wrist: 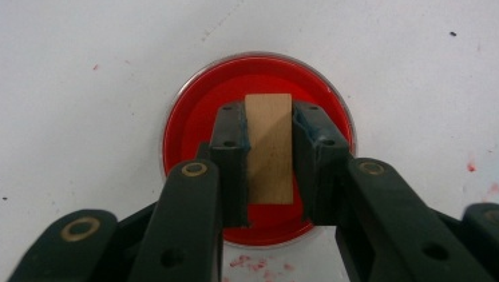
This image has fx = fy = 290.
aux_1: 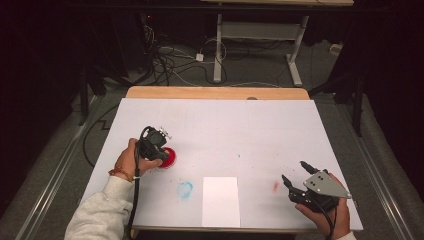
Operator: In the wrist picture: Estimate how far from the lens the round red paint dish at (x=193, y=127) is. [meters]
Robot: Around 0.121 m.
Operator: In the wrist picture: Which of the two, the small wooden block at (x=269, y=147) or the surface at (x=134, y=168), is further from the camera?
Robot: The surface at (x=134, y=168).
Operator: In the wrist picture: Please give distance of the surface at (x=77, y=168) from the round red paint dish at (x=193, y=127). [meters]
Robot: Around 0.063 m.
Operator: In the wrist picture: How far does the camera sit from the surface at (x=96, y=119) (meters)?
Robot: Around 0.137 m.
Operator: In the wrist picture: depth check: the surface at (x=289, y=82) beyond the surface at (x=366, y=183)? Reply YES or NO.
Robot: YES.
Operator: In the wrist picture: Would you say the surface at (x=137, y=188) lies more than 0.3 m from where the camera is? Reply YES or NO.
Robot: NO.
